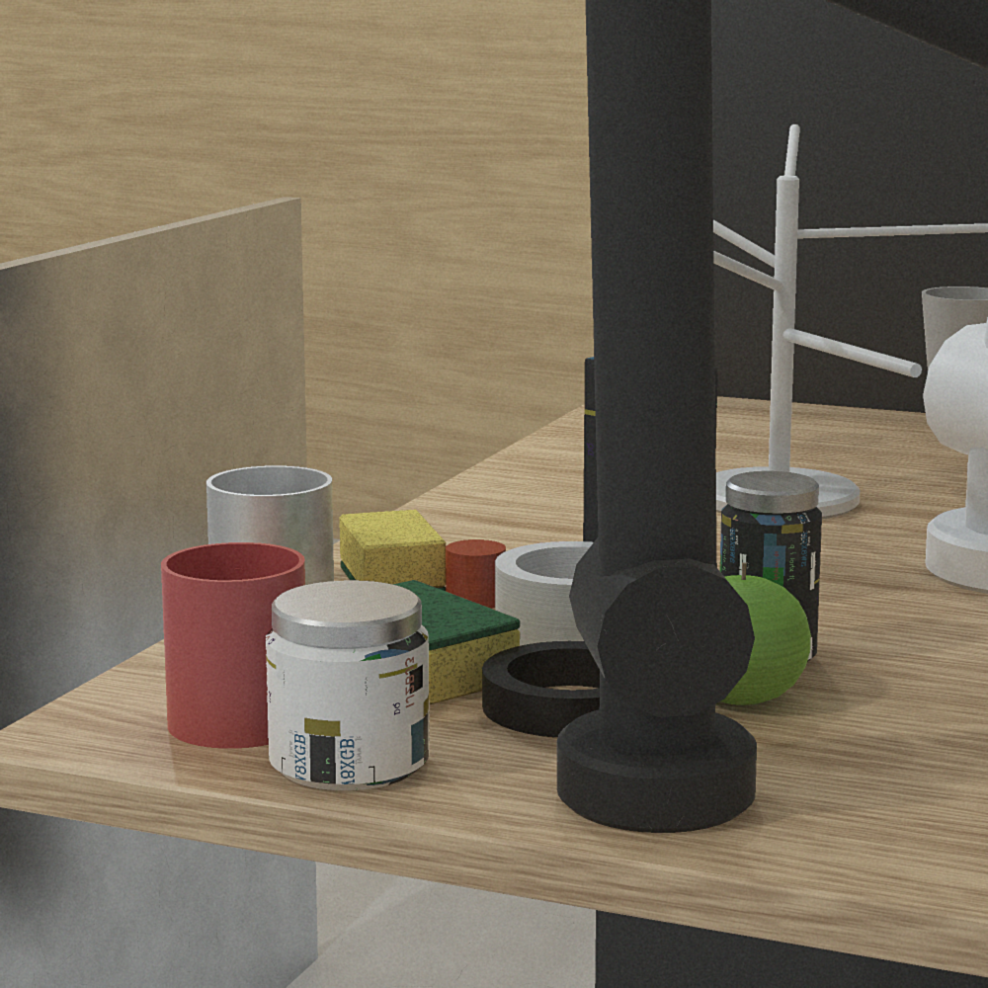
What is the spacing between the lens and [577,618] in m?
1.182

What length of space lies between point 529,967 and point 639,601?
150.6cm

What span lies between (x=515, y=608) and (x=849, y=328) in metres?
0.813

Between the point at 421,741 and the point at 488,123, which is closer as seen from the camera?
the point at 421,741

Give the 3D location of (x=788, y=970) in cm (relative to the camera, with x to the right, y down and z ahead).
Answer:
(30.7, 49.6, 231.0)

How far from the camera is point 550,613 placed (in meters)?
1.407

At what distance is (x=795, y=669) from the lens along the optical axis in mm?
1302

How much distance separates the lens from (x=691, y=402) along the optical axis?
1105mm

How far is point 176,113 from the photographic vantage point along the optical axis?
4.309 m

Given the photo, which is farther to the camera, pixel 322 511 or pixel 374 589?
pixel 322 511

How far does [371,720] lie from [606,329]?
0.248m

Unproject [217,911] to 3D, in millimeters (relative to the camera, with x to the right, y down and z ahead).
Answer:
(-288, 436, 2320)

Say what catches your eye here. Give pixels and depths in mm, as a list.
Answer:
- cylinder [472, 569]: 1503 mm
- mug [221, 638]: 1239 mm

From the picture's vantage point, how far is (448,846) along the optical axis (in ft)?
3.743

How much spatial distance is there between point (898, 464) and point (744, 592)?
653mm

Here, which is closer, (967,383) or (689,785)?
(689,785)

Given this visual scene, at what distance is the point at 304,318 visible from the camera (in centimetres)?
424.3

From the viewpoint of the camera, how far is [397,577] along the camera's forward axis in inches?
60.15
